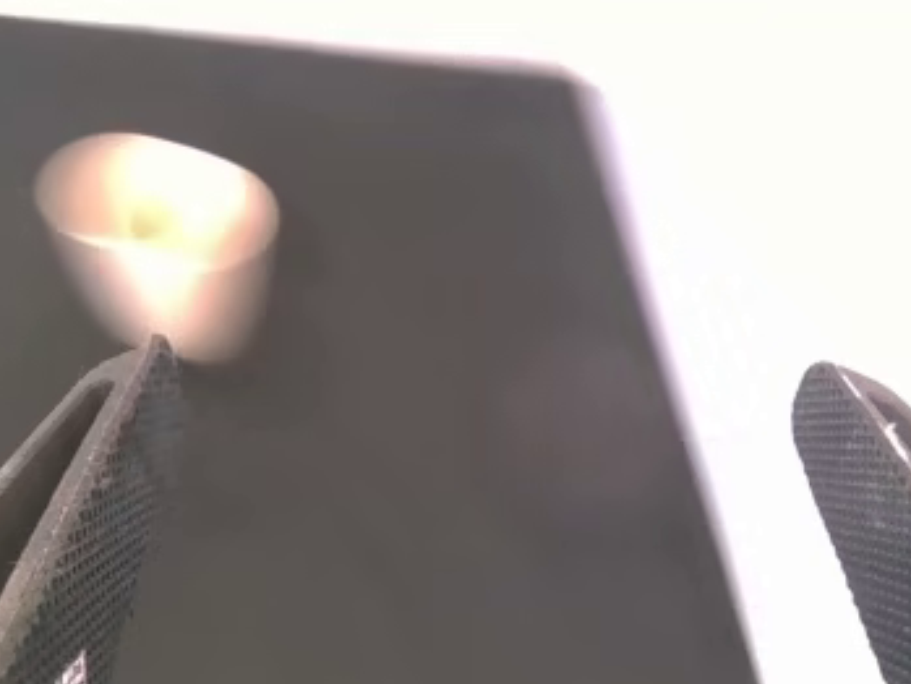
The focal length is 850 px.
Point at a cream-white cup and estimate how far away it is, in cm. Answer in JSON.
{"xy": [157, 212], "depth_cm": 45.9}
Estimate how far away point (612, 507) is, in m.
0.48
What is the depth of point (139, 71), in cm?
61.8
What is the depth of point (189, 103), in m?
0.61
